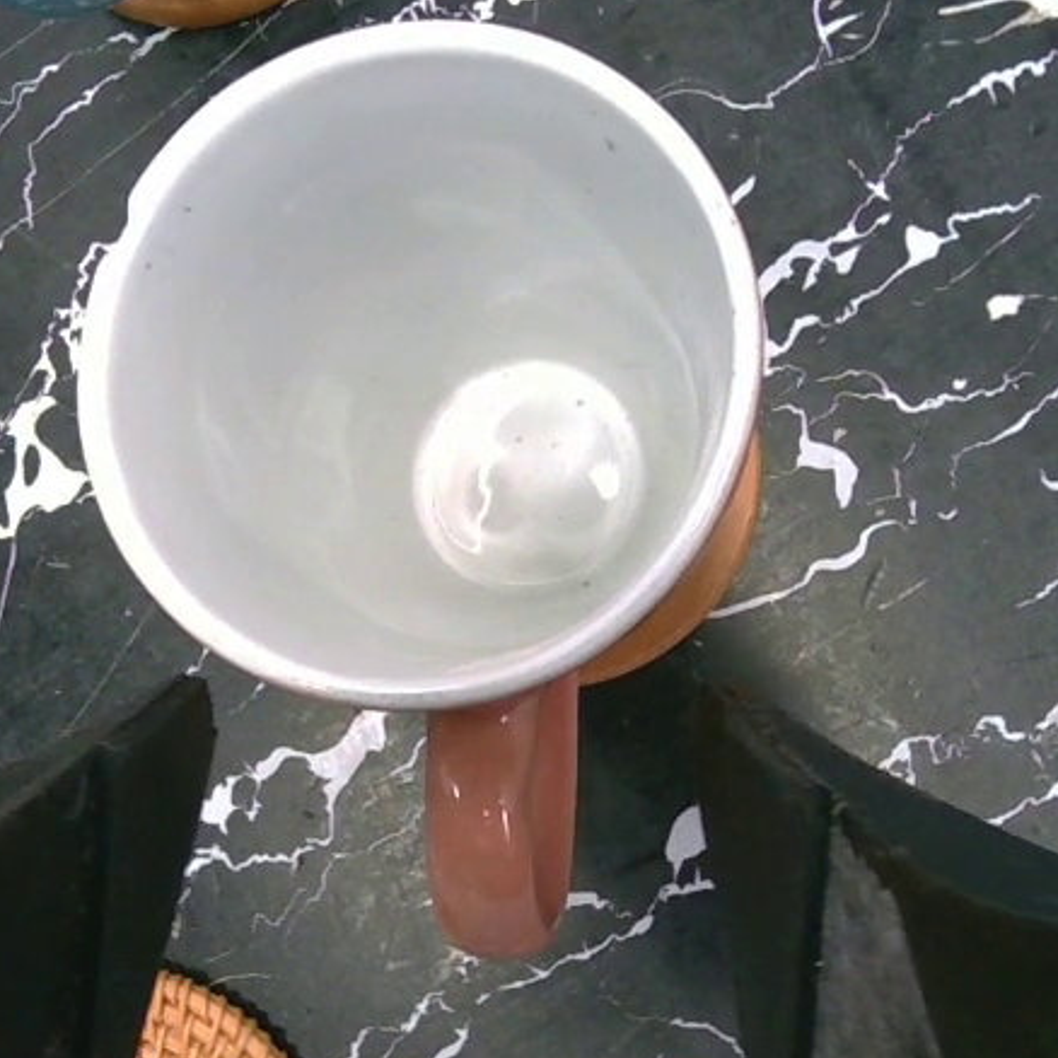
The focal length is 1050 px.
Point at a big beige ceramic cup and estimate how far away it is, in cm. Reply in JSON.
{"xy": [426, 334], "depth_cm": 15.5}
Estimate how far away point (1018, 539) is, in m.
0.210
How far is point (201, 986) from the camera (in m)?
0.233
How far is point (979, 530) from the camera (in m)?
0.211
